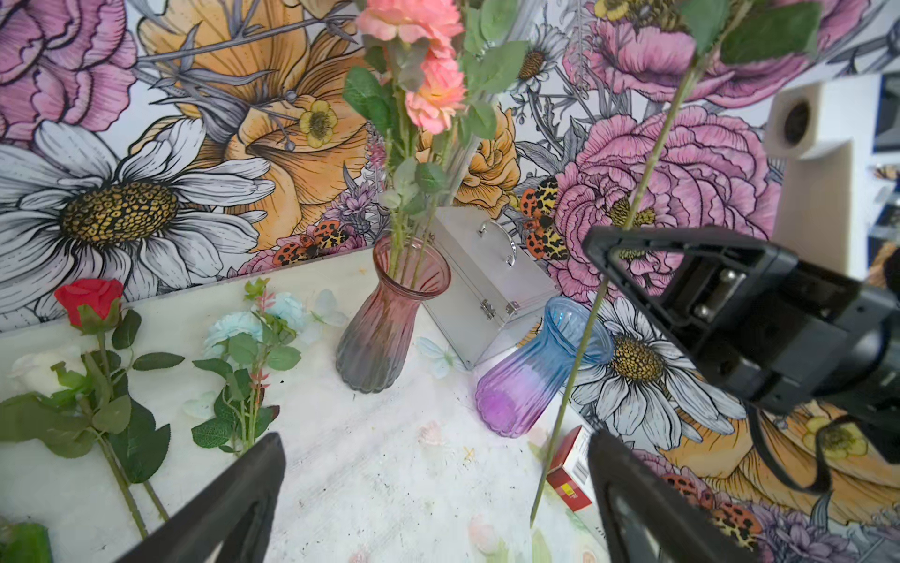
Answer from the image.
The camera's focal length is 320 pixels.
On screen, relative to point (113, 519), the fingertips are higher.
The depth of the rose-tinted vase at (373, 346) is 41.8 centimetres.
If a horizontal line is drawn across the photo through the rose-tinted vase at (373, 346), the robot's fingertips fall below it.
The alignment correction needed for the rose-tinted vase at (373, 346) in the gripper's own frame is 8.9 centimetres left and 18.3 centimetres down.
